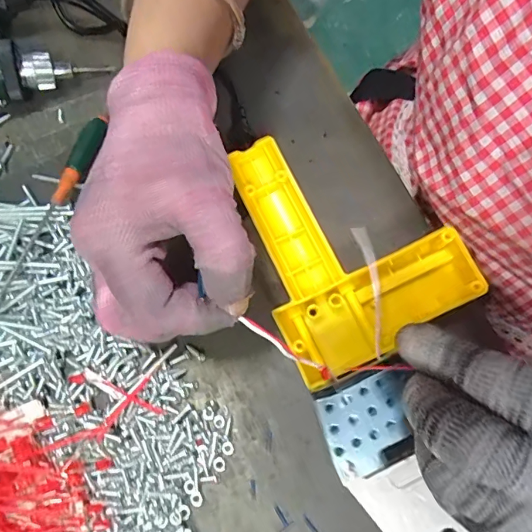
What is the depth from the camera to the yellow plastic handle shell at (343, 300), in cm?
27.5
